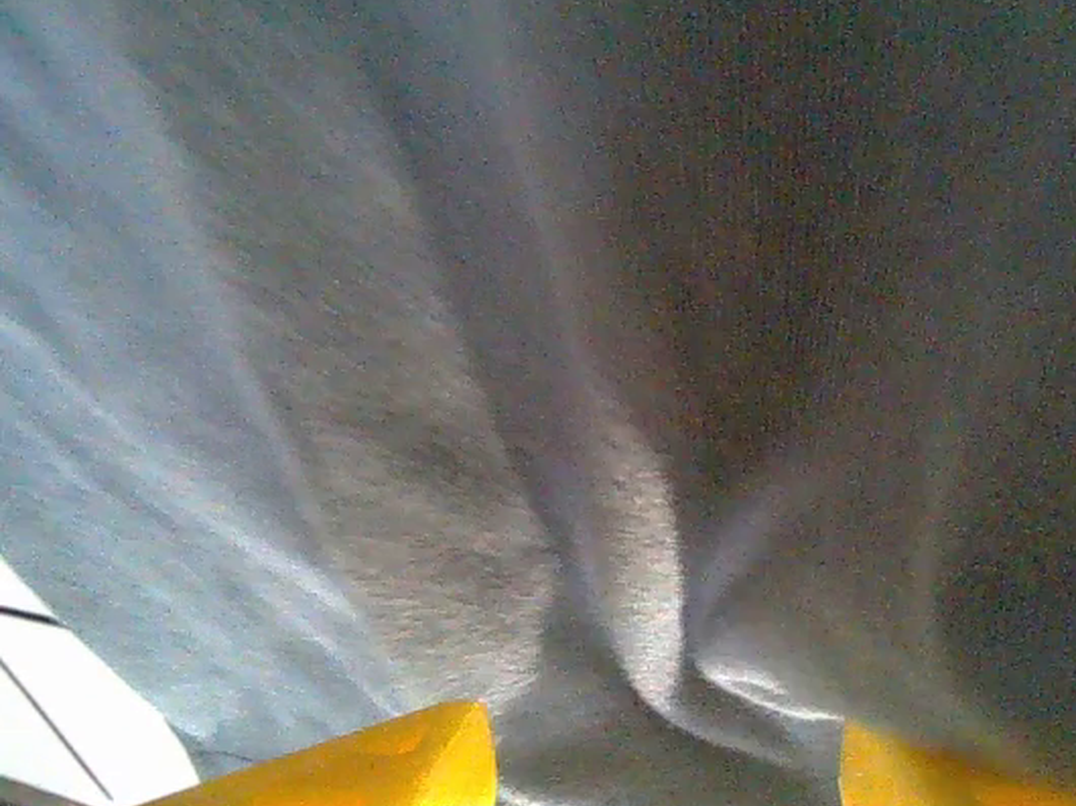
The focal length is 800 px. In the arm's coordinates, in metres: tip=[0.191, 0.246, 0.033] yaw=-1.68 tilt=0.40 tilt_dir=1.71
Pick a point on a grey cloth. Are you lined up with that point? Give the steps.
Grey cloth: at (693, 358)
Going straight down, the gripper lands at: (712, 641)
Error right in the image ≈ -0.004 m
Error up in the image ≈ 0.038 m
Image right, in the arm's axes = (cos(yaw), sin(yaw)) = (cos(-1.68), sin(-1.68)) = (-0.109, -0.994)
Image up, in the arm's axes = (-sin(yaw), cos(yaw)) = (0.994, -0.109)
Move = error right × image right + error up × image up = -0.004 × (-0.109, -0.994) + 0.038 × (0.994, -0.109) = (0.038, 0.000) m
Target = tip + move = (0.191, 0.246) + (0.038, 0.000) = (0.229, 0.246) m
Length of the move = √(0.038² + 0.000²) = 0.038 m
Lined up (within 0.02 m)? 0.038 ≥ 0.02, so no
